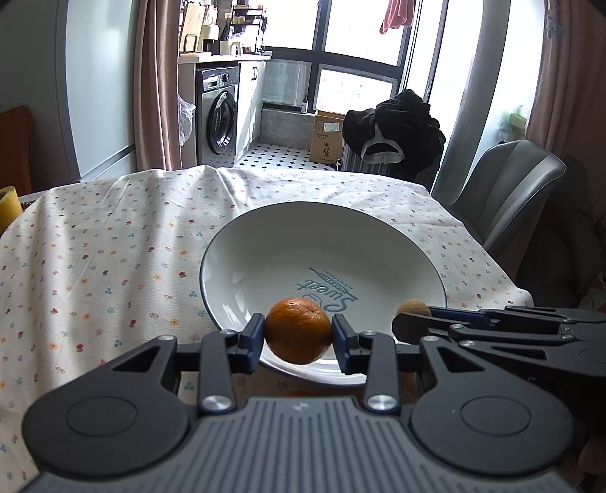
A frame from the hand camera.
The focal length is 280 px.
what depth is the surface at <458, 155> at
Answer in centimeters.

107.5 cm from the camera.

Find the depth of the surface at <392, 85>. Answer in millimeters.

The depth is 2251 mm.

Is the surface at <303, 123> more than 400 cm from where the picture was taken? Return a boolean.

false

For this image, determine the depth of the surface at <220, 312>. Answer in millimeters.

Roughly 186 mm.

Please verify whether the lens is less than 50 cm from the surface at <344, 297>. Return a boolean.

true

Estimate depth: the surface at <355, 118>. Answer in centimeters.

The depth is 108.7 cm.

